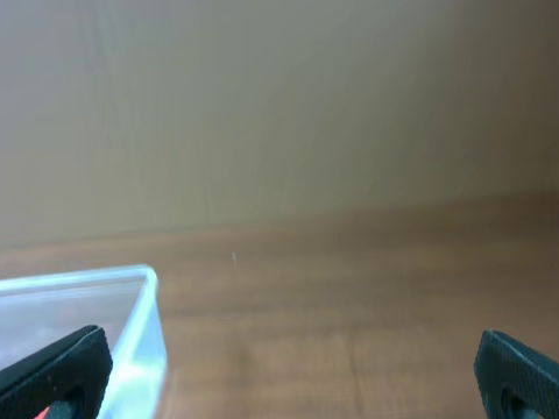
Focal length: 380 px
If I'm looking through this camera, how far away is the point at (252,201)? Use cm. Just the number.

64.0

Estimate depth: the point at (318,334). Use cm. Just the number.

38.3

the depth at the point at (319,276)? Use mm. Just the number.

479

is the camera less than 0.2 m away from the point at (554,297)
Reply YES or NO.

NO

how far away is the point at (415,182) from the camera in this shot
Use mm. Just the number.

634

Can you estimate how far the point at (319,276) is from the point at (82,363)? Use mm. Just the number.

409

